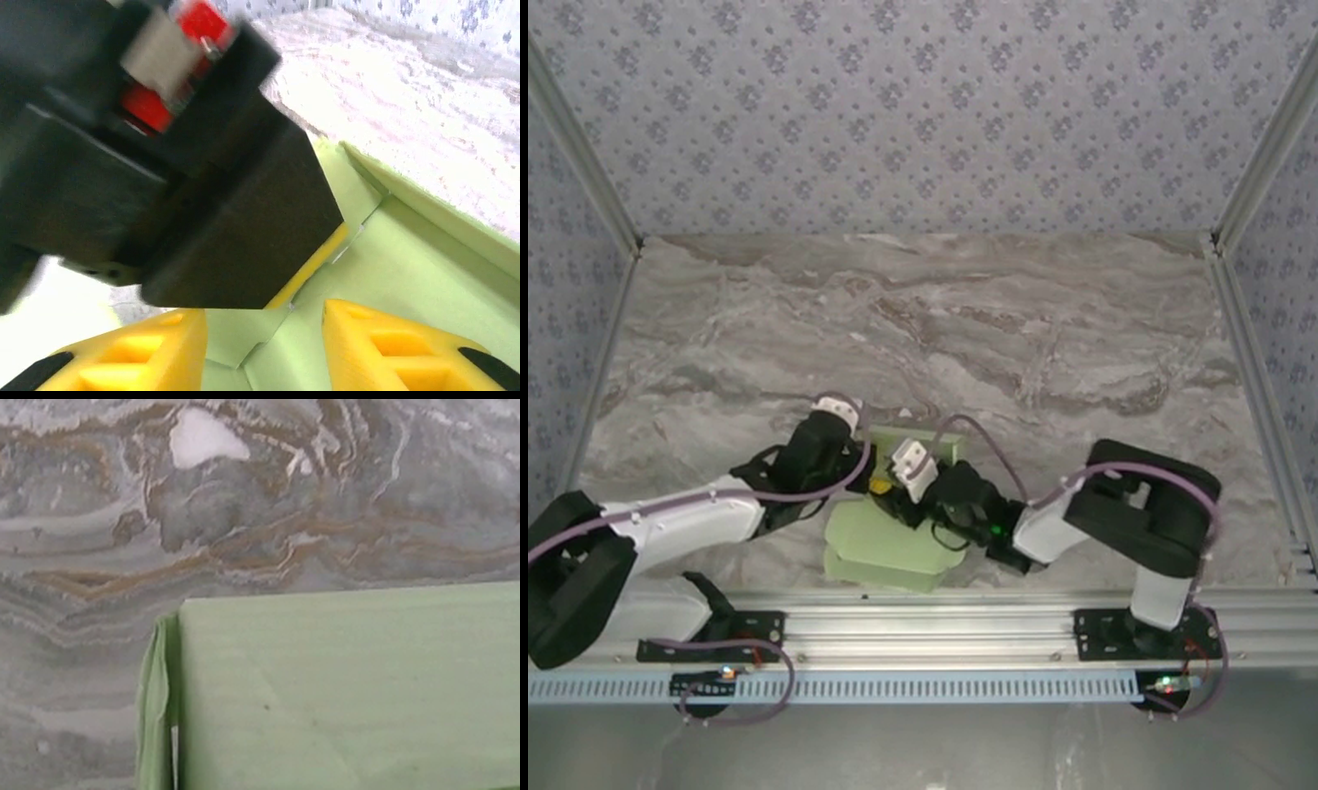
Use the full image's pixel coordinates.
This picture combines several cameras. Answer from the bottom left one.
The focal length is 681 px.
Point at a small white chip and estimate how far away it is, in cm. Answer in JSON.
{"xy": [204, 437], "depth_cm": 17.9}
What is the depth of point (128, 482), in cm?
17.0
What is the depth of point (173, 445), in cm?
17.7
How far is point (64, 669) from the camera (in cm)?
15.1
